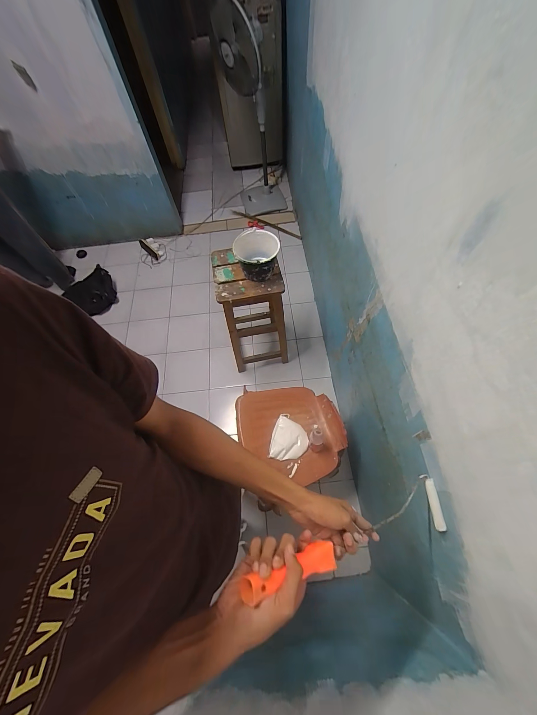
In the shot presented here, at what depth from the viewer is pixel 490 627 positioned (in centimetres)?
54.3

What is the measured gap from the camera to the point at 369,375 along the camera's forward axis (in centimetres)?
108.1

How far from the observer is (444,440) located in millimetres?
630

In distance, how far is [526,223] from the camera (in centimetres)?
38.9

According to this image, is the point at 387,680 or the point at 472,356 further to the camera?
the point at 387,680

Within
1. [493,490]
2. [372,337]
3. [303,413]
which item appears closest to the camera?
[493,490]

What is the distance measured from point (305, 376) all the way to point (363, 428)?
587 millimetres

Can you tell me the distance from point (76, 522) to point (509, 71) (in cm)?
77.9

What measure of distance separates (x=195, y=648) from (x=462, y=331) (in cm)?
65.0

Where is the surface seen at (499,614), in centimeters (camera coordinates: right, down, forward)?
(44.7, 49.7, 51.3)

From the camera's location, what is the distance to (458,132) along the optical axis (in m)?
0.507

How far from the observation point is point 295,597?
0.307 metres

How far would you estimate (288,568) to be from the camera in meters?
0.329

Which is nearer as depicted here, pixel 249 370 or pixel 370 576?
pixel 370 576

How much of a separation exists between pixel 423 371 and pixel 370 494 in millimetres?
718

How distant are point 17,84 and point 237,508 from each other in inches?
86.23

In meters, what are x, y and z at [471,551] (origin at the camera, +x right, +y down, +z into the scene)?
(0.438, 0.420, 0.575)

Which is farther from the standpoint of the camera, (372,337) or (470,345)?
(372,337)

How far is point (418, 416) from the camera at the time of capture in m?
0.730

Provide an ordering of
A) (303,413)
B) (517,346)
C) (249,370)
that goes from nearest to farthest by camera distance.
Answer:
(517,346)
(303,413)
(249,370)

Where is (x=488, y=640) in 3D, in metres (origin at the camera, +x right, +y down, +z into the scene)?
(0.457, 0.590, 0.553)

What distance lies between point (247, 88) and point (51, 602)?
2754 millimetres

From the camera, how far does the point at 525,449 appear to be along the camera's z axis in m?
0.425
